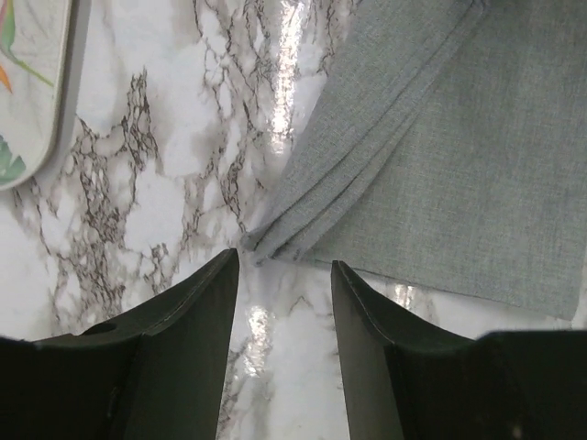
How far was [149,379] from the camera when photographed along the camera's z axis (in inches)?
2.70

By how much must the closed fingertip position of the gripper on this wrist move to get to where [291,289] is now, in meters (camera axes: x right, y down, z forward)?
(0.003, 0.027, 0.102)

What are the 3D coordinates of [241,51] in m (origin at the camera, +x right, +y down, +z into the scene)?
(-0.038, -0.120, 0.249)

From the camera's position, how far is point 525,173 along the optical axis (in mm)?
247

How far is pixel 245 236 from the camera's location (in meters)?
0.246

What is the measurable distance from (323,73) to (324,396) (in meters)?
0.226

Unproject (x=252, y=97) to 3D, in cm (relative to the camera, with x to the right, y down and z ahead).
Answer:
(-3.0, -8.8, 24.9)

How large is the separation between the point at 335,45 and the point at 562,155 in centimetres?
17.6

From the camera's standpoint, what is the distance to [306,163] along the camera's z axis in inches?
9.01

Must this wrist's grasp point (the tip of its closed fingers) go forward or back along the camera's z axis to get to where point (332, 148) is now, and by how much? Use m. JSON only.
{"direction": "forward", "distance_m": 0.081}

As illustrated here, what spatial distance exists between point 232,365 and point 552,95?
292 millimetres

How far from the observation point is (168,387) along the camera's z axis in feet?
0.258

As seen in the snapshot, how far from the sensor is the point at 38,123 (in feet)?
0.810

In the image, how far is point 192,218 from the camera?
25.2 cm

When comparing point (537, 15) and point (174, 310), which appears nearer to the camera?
point (174, 310)

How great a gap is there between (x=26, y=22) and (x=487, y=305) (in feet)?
1.234

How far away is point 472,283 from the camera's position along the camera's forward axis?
0.249 metres

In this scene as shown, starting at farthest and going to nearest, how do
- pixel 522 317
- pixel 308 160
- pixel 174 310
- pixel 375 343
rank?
1. pixel 522 317
2. pixel 308 160
3. pixel 174 310
4. pixel 375 343

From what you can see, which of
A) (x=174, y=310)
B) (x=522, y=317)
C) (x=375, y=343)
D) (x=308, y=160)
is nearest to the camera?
(x=375, y=343)

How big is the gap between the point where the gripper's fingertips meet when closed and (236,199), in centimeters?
11.3

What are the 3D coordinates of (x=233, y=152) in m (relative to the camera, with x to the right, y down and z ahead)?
(-0.043, -0.050, 0.250)

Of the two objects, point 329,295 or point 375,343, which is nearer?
point 375,343

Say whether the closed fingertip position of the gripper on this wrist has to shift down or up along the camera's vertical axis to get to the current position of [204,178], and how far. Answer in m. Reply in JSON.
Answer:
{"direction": "up", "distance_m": 0.051}

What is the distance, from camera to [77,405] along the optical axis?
0.170 ft

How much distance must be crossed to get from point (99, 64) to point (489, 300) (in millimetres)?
320

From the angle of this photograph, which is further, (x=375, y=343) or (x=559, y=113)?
(x=559, y=113)

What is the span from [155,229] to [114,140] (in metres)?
0.069
